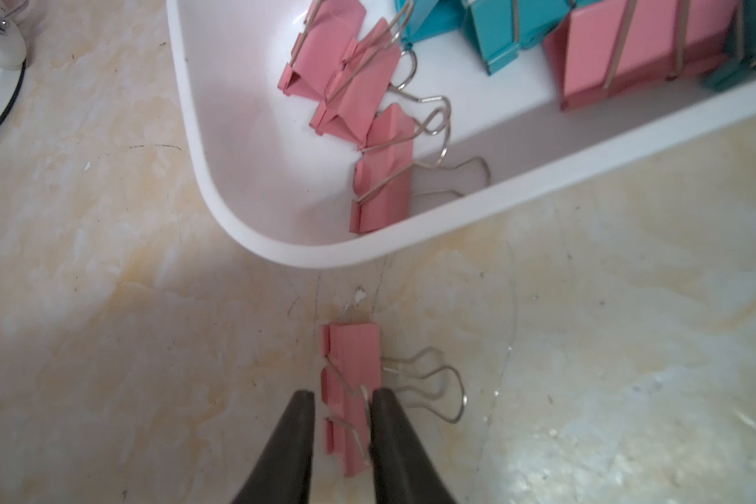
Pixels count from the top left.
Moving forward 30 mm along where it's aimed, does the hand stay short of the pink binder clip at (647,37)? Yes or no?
yes
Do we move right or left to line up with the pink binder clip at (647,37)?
right
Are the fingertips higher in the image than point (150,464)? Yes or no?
yes
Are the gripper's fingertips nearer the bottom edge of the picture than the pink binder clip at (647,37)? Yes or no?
yes
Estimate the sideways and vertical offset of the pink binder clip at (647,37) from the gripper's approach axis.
right 108 mm / up 98 mm
